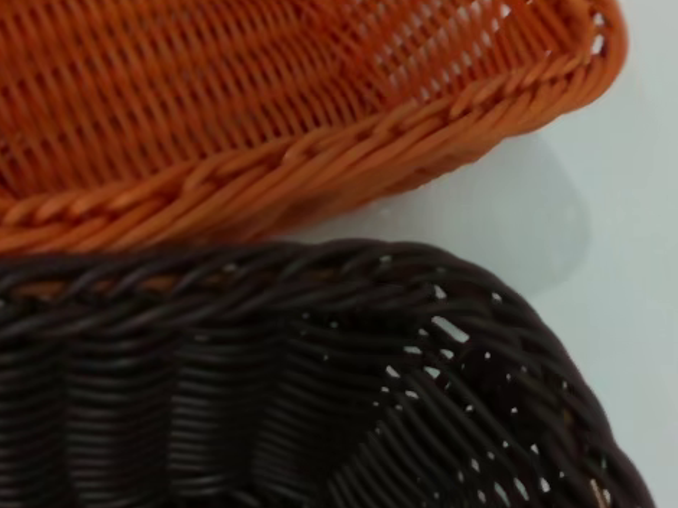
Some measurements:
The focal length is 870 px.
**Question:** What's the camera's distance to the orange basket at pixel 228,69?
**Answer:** 29.4 cm from the camera.

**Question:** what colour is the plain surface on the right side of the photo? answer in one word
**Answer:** white

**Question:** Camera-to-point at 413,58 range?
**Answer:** 29.6 cm, roughly.

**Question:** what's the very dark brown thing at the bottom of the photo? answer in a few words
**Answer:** a wicker-style basket

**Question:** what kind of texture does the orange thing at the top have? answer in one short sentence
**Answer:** it has a woven texture with a twisted, braided rim.

